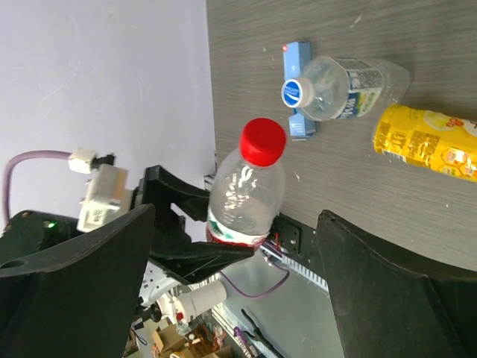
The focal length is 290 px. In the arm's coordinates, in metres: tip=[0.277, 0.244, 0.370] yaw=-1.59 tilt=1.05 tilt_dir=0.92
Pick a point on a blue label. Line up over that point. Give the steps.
Blue label: at (291, 93)
Going straight down, the gripper lands at: (460, 144)
Error right in the image ≈ -0.117 m
Error up in the image ≈ 0.050 m
Image right, in the arm's axes = (cos(yaw), sin(yaw)) = (cos(-1.59), sin(-1.59)) = (-0.019, -1.000)
Image up, in the arm's axes = (-sin(yaw), cos(yaw)) = (1.000, -0.019)
Move = error right × image right + error up × image up = -0.117 × (-0.019, -1.000) + 0.050 × (1.000, -0.019) = (0.052, 0.116) m
Goal = tip + move = (0.277, 0.244) + (0.052, 0.116) = (0.329, 0.360) m
Distance to move = √(0.052² + 0.116²) = 0.127 m
Lined up to begin with (within 0.02 m)? 0.127 ≥ 0.02, so no
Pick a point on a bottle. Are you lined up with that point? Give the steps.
Bottle: at (247, 190)
Going straight down, the gripper lands at: (460, 144)
Error right in the image ≈ -0.064 m
Error up in the image ≈ -0.020 m
Image right, in the arm's axes = (cos(yaw), sin(yaw)) = (cos(-1.59), sin(-1.59)) = (-0.019, -1.000)
Image up, in the arm's axes = (-sin(yaw), cos(yaw)) = (1.000, -0.019)
Move = error right × image right + error up × image up = -0.064 × (-0.019, -1.000) + (-0.020) × (1.000, -0.019) = (-0.019, 0.064) m
Goal = tip + move = (0.277, 0.244) + (-0.019, 0.064) = (0.258, 0.308) m
Distance to move = √((-0.019)² + 0.064²) = 0.067 m
Lined up (within 0.02 m)? 0.067 ≥ 0.02, so no
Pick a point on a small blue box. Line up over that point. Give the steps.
Small blue box: at (297, 52)
Going straight down, the gripper lands at: (460, 144)
Error right in the image ≈ -0.270 m
Error up in the image ≈ 0.106 m
Image right, in the arm's axes = (cos(yaw), sin(yaw)) = (cos(-1.59), sin(-1.59)) = (-0.019, -1.000)
Image up, in the arm's axes = (-sin(yaw), cos(yaw)) = (1.000, -0.019)
Move = error right × image right + error up × image up = -0.270 × (-0.019, -1.000) + 0.106 × (1.000, -0.019) = (0.111, 0.268) m
Goal = tip + move = (0.277, 0.244) + (0.111, 0.268) = (0.388, 0.512) m
Distance to move = √(0.111² + 0.268²) = 0.290 m
Lined up to begin with (within 0.02 m)? 0.290 ≥ 0.02, so no
